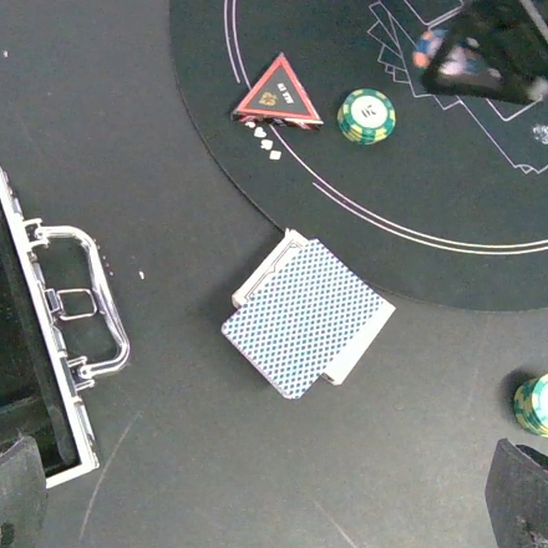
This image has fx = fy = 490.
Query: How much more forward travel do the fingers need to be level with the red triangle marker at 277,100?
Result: approx. 32.6 cm
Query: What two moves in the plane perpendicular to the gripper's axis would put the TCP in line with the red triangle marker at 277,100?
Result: 0.5 cm to the right, 5.1 cm up
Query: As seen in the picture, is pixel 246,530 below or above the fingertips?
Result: below
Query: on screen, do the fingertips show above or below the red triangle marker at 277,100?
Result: below
